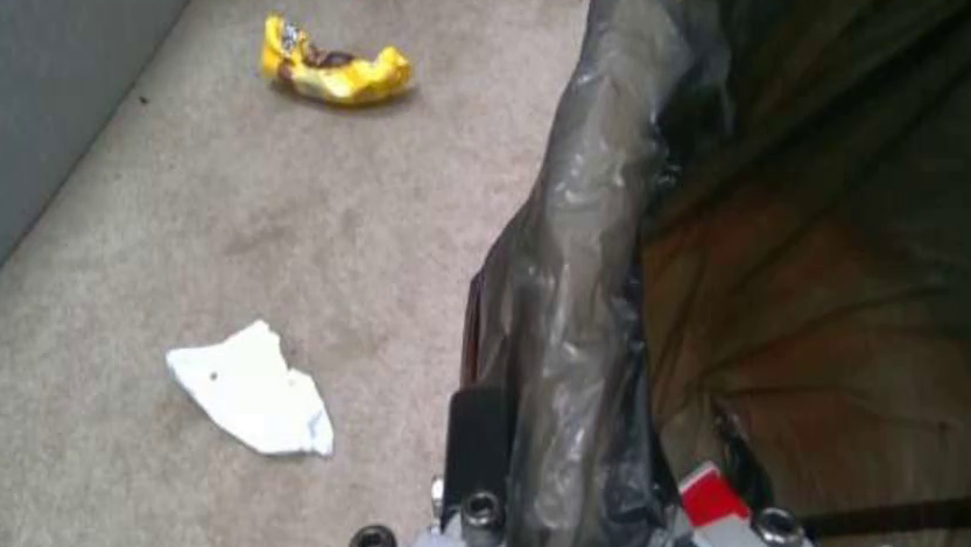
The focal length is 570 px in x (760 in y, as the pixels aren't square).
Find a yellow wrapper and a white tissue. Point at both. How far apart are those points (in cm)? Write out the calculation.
Yellow wrapper: pixel (330, 76), depth ~ 65.0 cm
White tissue: pixel (260, 399), depth ~ 43.7 cm
Difference across the image ~ 26.7 cm
Depth difference = 65.0 - 43.7 = 21.3 cm
Distance = sqrt(difference across the image**2 + depth difference**2) = sqrt(26.7**2 + 21.3**2) = 34.2 cm
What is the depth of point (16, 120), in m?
0.51
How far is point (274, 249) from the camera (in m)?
0.55
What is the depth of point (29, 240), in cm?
53.0
